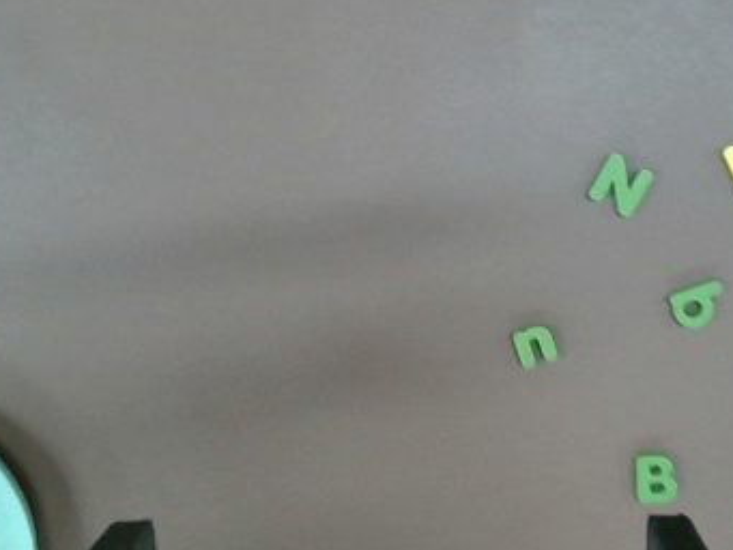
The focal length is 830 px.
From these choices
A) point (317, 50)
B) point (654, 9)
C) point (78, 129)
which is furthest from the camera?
point (78, 129)

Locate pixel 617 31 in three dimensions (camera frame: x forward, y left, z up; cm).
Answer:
(48.1, -15.1, 14.7)

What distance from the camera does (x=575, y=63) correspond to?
489 millimetres

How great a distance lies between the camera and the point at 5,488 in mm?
583

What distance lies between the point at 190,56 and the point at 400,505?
318 mm

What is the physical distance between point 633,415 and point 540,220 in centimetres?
13.8

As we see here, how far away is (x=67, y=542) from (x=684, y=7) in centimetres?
53.2

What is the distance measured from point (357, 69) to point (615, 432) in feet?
0.921

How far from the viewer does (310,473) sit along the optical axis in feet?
1.836

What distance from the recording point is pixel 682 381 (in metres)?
0.510

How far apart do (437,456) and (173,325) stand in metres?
0.191

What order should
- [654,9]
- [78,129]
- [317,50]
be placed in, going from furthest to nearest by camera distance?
[78,129] → [317,50] → [654,9]

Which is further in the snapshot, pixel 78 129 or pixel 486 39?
pixel 78 129

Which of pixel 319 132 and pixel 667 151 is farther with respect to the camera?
pixel 319 132

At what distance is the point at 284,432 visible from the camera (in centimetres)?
55.8

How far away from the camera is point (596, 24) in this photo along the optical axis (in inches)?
19.00

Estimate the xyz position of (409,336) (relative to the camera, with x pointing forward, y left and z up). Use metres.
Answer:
(0.533, -0.028, -0.039)

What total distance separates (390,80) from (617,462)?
282 mm

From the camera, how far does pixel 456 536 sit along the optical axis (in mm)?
551

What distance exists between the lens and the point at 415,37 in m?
0.502

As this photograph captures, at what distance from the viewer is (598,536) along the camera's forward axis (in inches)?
21.10

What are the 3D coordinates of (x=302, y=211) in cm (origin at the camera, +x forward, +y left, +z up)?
(53.1, 4.0, 4.0)
